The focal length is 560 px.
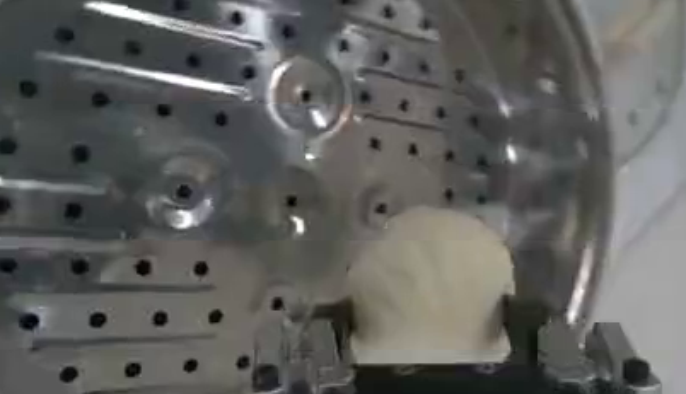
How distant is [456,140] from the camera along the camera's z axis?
31.3cm

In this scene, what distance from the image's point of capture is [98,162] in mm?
239

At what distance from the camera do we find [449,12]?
0.975 ft

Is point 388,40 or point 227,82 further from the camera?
point 388,40

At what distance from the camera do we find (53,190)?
233mm

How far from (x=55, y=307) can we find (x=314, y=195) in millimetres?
119

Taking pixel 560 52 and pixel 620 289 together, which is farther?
pixel 620 289

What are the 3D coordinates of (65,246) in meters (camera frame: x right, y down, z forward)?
(-0.112, 0.020, 0.239)

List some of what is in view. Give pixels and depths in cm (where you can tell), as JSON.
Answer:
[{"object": "held baozi", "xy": [430, 285]}, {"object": "steamer tray", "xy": [181, 185], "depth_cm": 25.4}]

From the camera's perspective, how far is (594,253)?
272 millimetres

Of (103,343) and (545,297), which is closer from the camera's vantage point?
(103,343)

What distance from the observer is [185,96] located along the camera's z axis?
9.81 inches

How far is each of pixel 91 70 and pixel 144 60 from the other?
20 millimetres

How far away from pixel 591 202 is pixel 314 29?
0.538 feet

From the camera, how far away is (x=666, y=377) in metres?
0.45

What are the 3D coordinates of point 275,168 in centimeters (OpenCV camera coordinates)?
(-3.1, -1.4, 26.9)

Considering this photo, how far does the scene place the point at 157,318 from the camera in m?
0.26

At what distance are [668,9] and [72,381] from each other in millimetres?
568
